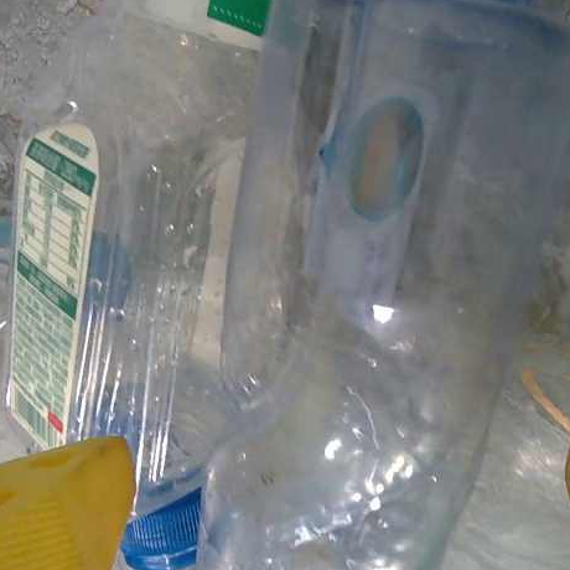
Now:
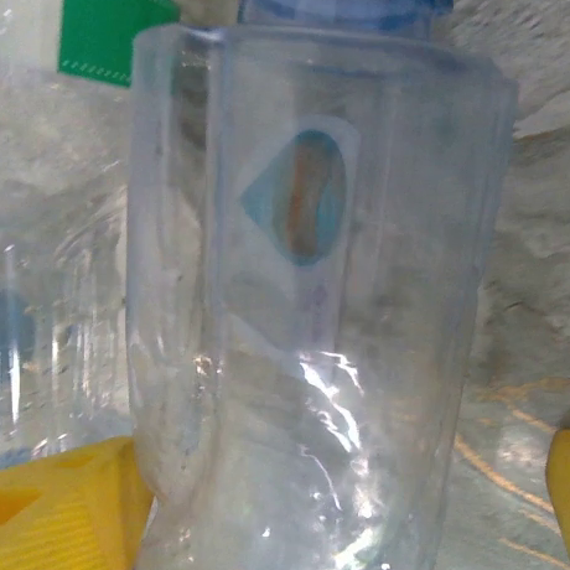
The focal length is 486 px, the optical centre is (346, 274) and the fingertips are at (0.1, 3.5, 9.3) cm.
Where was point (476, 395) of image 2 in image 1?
[565, 352]
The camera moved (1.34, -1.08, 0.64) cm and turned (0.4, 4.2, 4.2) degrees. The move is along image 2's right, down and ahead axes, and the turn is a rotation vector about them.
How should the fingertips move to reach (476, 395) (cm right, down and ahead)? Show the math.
In image 1: (565, 352)
Lens distortion: small
Corrected for the turn = (565, 352) rotated by (-0.4, -4.2, -4.2) degrees = (529, 339)
Parallax in y = 339 - 395 = -56 px
Pixels from centre = 339 - 274 = 65 px
Depth = (focal length * move down - pixels from centre * move ahead) / parallax = (486 * (-1.08) - 65 * 0.64) / (-56) = (-524.88 - 41.6) / (-56) = -566.48 / (-56) = 10.1 cm
Right of the camera = (x - centre x) * depth / focal length = (476 - 346) * 10.1 / 486 = 2.7 cm
Down from the camera = (y - centre y) * depth / focal length = (395 - 274) * 10.1 / 486 = 2.5 cm
From the fingertips = (right, down, depth) - fingertips = (2.7, 2.5, 10.1) - (0.1, 3.5, 9.3) = (2.6, -1.0, 0.8) cm
If I closed now, would that point be between the fingertips? maybe
